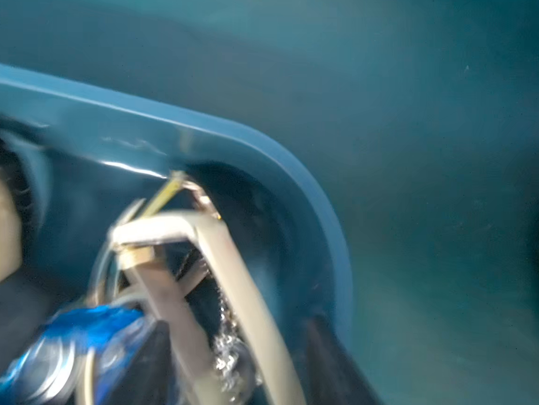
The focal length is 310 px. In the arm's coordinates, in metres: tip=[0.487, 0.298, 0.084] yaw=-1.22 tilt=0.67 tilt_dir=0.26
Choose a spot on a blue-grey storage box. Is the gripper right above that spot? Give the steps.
Blue-grey storage box: at (123, 100)
Spot straight below the gripper: (223, 301)
Offset right in the image ≈ -0.036 m
Offset up in the image ≈ 0.070 m
Image right, in the arm's axes = (cos(yaw), sin(yaw)) = (cos(-1.22), sin(-1.22)) = (0.344, -0.939)
Image up, in the arm's axes = (-sin(yaw), cos(yaw)) = (0.939, 0.344)
Move = offset right × image right + offset up × image up = -0.036 × (0.344, -0.939) + 0.070 × (0.939, 0.344) = (0.053, 0.058) m
Goal = tip + move = (0.487, 0.298) + (0.053, 0.058) = (0.540, 0.356) m
Distance to move = √(0.053² + 0.058²) = 0.079 m
Lined up (within 0.02 m)? 0.079 ≥ 0.02, so no
